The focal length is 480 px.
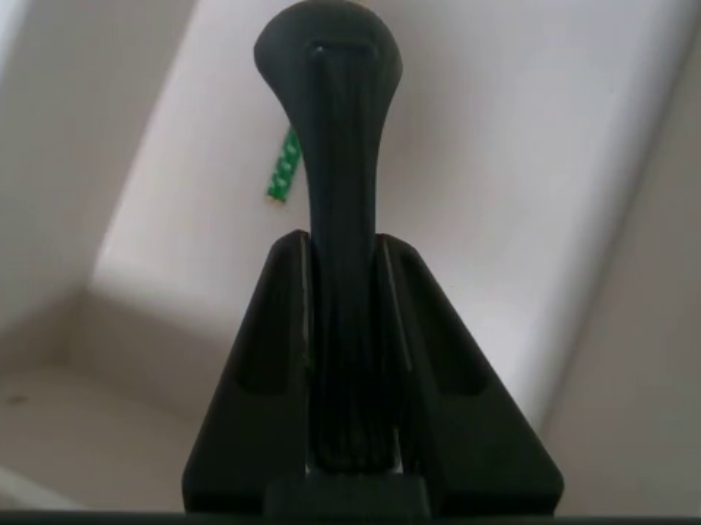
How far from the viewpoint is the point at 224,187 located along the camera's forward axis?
34.4 cm

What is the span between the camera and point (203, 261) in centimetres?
34.4

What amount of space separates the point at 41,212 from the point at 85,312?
0.349ft

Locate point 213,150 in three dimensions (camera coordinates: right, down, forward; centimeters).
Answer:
(-10.1, -8.2, 34.4)

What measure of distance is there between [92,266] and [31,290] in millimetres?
62

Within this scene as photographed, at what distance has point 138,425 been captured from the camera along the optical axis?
0.299m

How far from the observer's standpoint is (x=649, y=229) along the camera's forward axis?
0.977 feet

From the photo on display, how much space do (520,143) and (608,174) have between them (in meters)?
0.062

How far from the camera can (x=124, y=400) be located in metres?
0.329

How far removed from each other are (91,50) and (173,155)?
0.099 m

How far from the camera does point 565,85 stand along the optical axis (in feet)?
1.124

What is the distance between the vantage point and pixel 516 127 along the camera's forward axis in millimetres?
344

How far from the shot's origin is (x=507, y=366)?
13.35 inches

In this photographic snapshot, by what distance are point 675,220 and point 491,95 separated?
0.141 m

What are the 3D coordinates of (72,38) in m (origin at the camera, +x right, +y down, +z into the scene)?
(-0.147, -0.118, 0.237)

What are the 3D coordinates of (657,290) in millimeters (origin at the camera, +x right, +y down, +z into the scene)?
(164, 15, 271)

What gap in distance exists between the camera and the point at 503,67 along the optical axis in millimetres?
344

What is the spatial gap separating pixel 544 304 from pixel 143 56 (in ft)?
1.045
